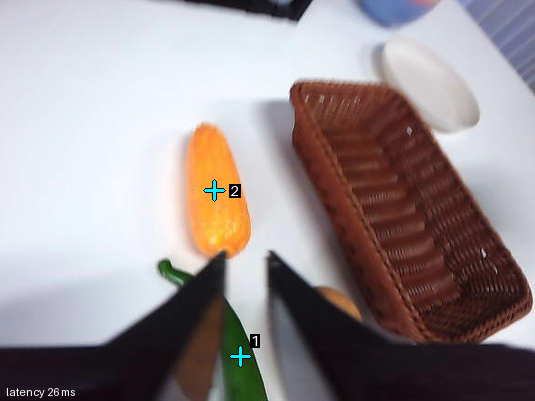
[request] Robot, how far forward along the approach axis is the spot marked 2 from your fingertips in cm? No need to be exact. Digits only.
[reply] 20
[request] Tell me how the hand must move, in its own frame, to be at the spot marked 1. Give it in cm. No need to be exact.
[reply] left 0, down 15 and forward 12
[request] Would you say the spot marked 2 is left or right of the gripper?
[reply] left
